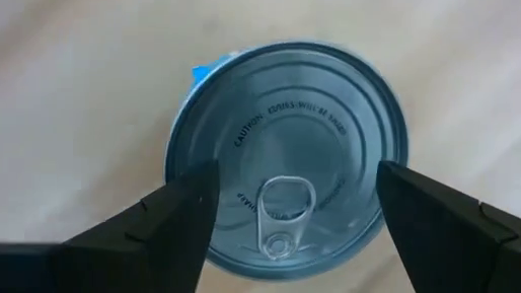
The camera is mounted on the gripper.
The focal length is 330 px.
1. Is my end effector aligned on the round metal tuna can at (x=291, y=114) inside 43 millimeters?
Yes.
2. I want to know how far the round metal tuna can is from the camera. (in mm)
103 millimeters.
